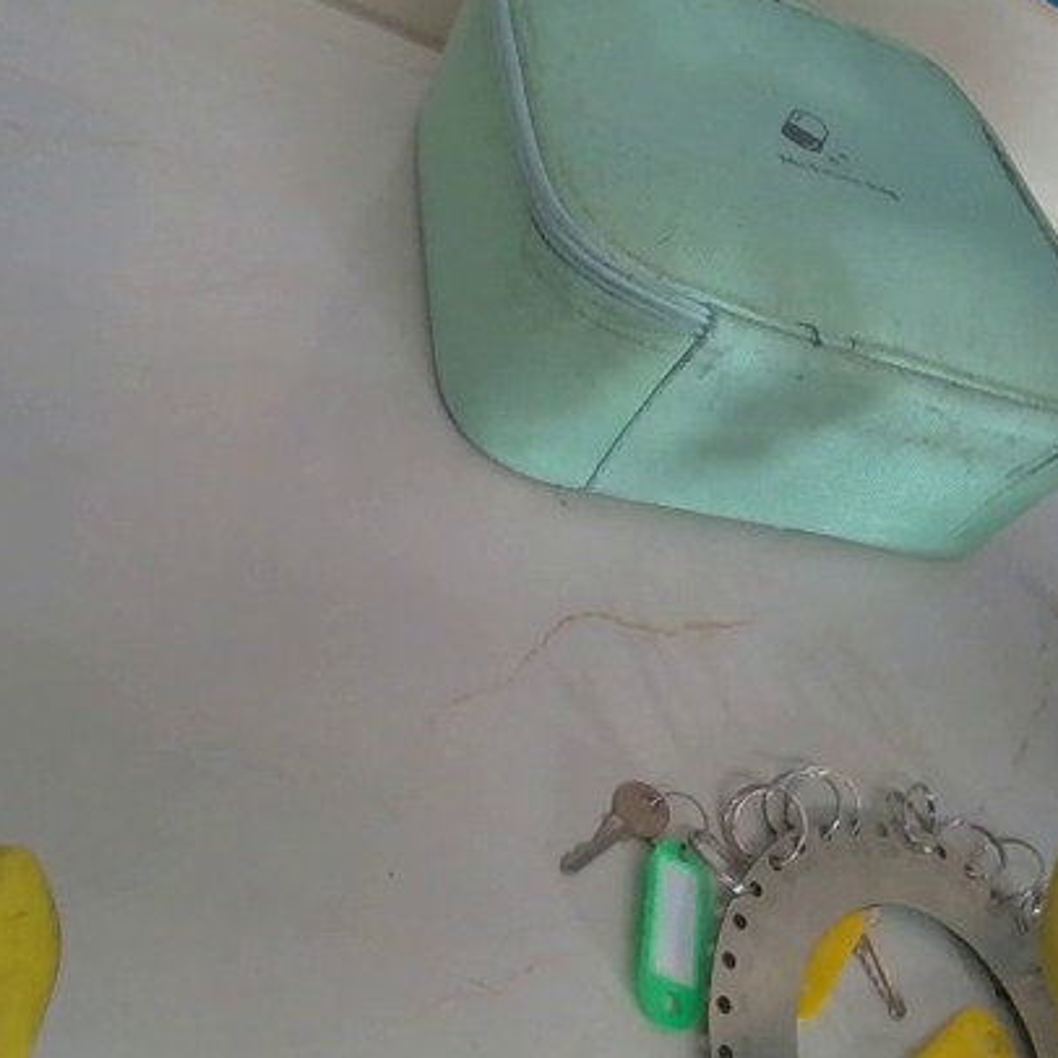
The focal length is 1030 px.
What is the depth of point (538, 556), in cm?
32.6
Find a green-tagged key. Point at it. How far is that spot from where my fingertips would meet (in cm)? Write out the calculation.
Where the fingertips would meet: pixel (547, 898), depth ≈ 9.4 cm
Green-tagged key: pixel (665, 934), depth ≈ 26.7 cm
Ahead = object depth - fingertip depth = 26.7 - 9.4 = 17.3 cm
Right of the fingertips ≈ 3.4 cm
Down from the fingertips ≈ 7.4 cm
Straight-line distance = √(ahead² + right² + down²) = √(17.3² + 3.4² + 7.4²) = 19.1 cm
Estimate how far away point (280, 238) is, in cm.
35.7
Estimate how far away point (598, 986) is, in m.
0.254
